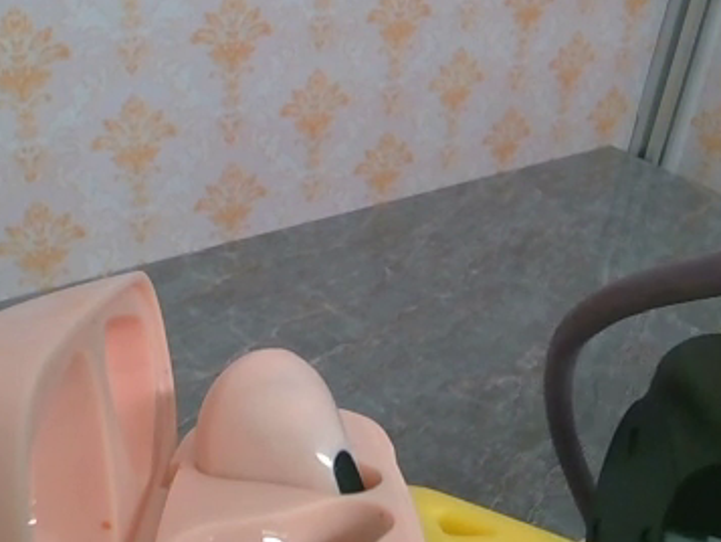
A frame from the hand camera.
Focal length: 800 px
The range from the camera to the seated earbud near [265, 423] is 0.079 meters.
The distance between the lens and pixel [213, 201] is 0.575 meters.
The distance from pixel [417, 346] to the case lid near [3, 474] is 0.465 meters.
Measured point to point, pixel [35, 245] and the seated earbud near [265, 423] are 0.475 meters apart.
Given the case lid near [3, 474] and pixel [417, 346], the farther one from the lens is pixel [417, 346].
